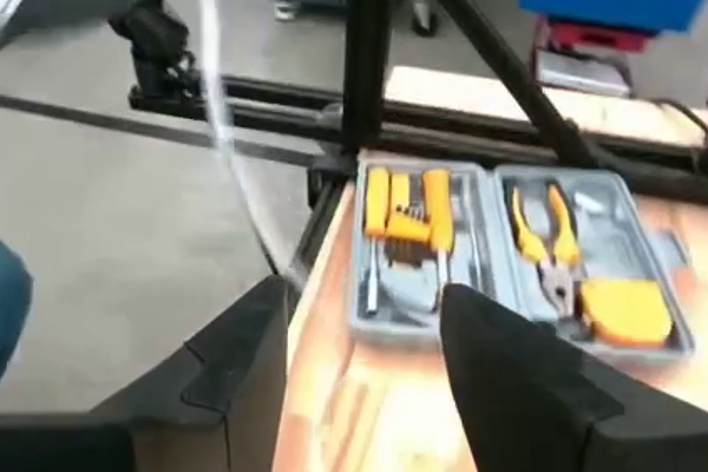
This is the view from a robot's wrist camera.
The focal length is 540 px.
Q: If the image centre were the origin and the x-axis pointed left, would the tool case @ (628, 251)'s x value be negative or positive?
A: negative
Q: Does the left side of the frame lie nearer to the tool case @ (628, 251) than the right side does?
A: no
